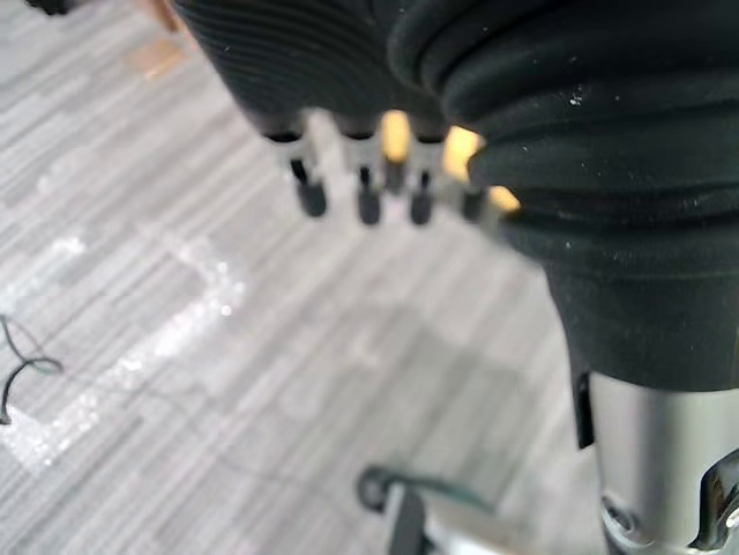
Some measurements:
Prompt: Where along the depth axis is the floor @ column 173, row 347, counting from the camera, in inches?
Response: approximately 23 in

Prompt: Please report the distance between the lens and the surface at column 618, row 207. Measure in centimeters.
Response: approximately 6 cm

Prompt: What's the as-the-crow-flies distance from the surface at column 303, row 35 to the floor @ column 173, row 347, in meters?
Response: approximately 0.61 m

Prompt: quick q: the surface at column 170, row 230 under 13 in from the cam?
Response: nope

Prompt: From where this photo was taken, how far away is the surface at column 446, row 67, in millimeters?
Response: approximately 70 mm

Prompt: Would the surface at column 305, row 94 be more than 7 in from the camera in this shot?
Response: nope

